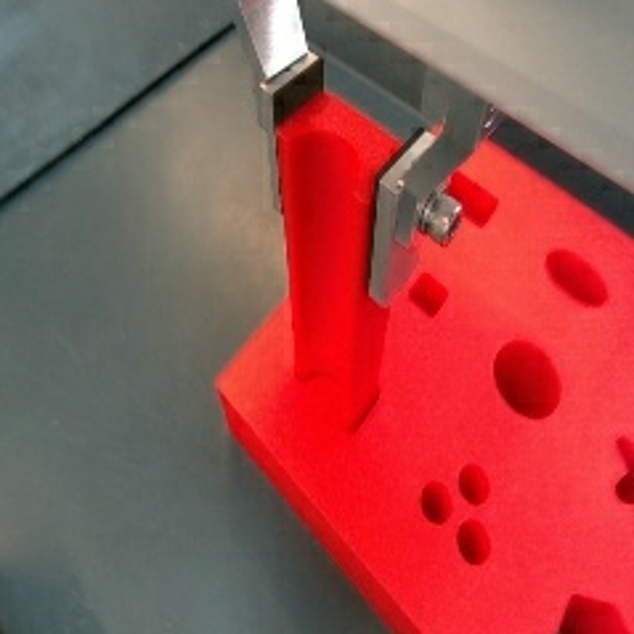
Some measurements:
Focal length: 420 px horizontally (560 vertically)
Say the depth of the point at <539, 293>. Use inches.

9.5

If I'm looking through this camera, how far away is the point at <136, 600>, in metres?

0.212

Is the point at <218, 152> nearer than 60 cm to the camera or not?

Yep.

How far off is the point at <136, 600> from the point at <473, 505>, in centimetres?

17.3

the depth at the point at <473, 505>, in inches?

7.4

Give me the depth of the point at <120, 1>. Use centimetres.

36.3

